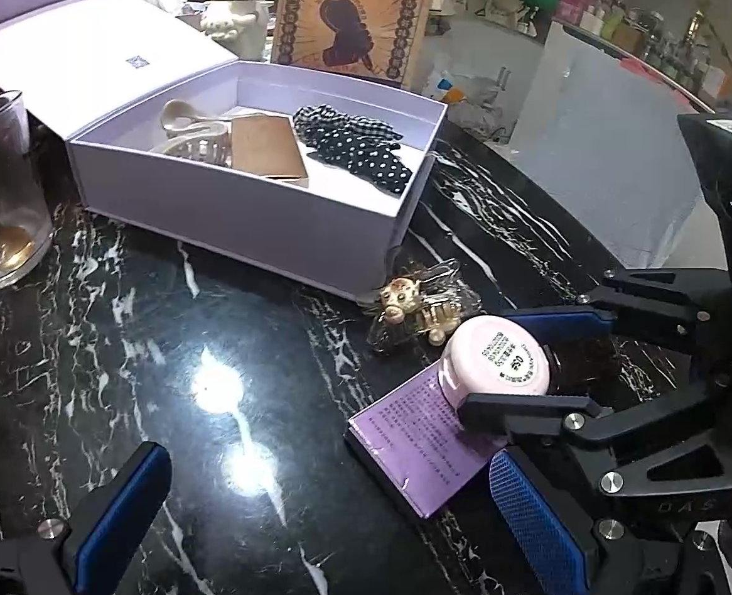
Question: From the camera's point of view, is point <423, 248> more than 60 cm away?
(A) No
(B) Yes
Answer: A

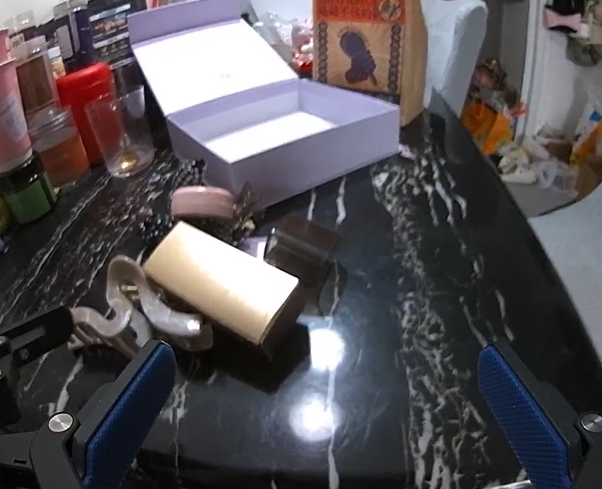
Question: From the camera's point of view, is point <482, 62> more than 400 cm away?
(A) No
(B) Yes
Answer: A

